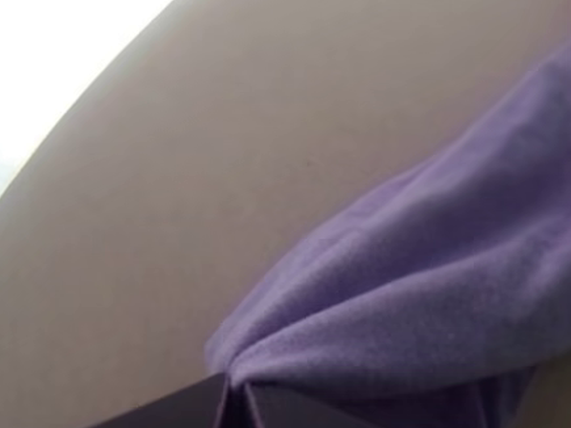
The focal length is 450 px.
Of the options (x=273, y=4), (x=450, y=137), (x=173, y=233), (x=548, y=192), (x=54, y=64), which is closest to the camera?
(x=548, y=192)

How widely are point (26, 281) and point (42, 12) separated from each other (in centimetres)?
33.4

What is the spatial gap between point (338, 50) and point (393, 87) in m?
0.055

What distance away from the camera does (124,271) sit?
29.7 centimetres

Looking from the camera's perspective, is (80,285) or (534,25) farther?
(80,285)

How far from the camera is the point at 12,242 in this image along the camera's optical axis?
14.22 inches

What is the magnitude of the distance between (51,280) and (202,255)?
0.463ft

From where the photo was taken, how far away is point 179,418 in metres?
0.066

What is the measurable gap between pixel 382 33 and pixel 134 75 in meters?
0.222

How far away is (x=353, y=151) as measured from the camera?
0.272 m

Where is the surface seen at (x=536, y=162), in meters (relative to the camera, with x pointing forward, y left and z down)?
(0.200, -0.125, -0.029)

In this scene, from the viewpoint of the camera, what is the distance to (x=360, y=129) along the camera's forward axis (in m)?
0.277

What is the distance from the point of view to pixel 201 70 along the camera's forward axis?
1.160 feet

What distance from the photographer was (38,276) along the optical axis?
0.330 meters

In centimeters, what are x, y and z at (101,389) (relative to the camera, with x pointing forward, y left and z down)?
(26.4, 12.0, 11.4)

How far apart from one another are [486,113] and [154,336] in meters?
0.246

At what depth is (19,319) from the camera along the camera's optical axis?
31.9 centimetres

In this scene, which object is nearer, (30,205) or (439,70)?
(439,70)

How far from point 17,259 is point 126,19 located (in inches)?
13.60

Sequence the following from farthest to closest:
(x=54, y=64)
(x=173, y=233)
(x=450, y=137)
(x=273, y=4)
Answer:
1. (x=54, y=64)
2. (x=273, y=4)
3. (x=173, y=233)
4. (x=450, y=137)

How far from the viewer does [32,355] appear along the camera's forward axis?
299mm

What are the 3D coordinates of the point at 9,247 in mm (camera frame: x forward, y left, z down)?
(360, 251, 25)

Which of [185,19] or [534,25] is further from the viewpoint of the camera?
[185,19]
